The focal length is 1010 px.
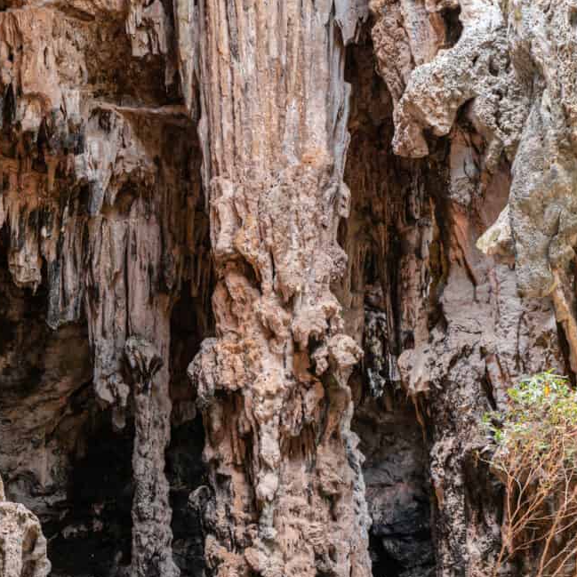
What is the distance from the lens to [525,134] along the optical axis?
770cm

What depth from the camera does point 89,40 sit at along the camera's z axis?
13814 millimetres

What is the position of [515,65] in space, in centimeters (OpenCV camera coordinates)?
(179, -177, 812)

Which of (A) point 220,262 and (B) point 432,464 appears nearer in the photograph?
(B) point 432,464

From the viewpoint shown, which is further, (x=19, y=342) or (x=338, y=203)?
(x=19, y=342)

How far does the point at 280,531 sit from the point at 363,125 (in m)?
5.59

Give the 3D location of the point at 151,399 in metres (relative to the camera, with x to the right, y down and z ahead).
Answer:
(-1.97, 1.60, 14.51)

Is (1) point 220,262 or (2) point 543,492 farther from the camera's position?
(1) point 220,262

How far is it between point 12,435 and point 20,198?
4.62 meters

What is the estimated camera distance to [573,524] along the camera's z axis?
23.0 feet

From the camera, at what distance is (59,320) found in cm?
1424

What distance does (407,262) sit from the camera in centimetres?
1481

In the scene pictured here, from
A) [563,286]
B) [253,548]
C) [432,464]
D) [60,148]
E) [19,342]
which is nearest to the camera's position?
[563,286]

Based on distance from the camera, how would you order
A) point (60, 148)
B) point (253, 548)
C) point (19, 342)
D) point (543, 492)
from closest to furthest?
point (543, 492) < point (253, 548) < point (60, 148) < point (19, 342)

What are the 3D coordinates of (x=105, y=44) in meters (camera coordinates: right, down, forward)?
(-2.52, -3.36, 13.89)

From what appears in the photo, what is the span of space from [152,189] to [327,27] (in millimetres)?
3718

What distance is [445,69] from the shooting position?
358 inches

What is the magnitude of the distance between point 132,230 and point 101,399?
2481 mm

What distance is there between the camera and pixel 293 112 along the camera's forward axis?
12.3 metres

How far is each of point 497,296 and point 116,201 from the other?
732 cm

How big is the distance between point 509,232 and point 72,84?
8.00m

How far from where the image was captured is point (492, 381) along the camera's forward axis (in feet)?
28.4

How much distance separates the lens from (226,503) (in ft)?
37.2
